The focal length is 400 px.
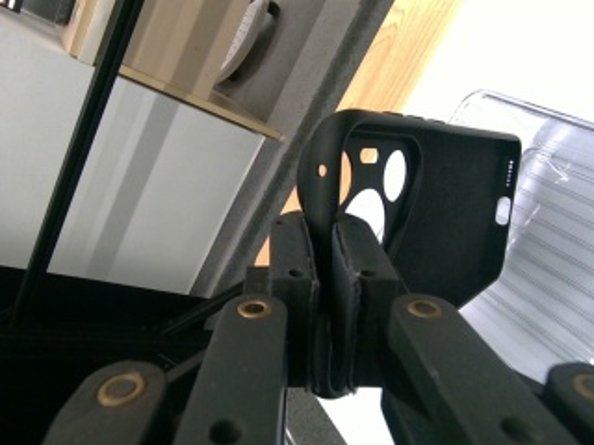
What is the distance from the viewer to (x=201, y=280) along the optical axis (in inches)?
63.35

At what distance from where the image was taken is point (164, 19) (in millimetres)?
1117

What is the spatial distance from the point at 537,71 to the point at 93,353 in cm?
121.1

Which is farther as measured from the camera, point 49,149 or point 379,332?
point 49,149

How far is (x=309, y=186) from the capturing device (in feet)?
0.36

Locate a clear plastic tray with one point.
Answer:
[587,279]

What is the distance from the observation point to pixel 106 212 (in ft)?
4.20

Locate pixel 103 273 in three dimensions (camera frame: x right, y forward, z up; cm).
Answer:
(-68.8, 138.3, -18.1)

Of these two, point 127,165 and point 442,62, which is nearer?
point 442,62

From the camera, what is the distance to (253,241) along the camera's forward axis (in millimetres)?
1512

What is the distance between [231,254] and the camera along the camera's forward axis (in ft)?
5.24

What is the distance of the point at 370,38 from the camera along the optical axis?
4.198 ft

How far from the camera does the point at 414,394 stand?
2.48 inches

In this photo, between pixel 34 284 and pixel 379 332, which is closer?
pixel 379 332

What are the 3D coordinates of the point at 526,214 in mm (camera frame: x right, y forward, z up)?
(134, 242, 5)

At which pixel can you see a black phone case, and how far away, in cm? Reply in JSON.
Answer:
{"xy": [439, 214], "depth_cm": 16.0}

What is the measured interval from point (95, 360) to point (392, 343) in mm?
1257

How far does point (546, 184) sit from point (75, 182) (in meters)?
0.94

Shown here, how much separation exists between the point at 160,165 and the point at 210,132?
19.9cm
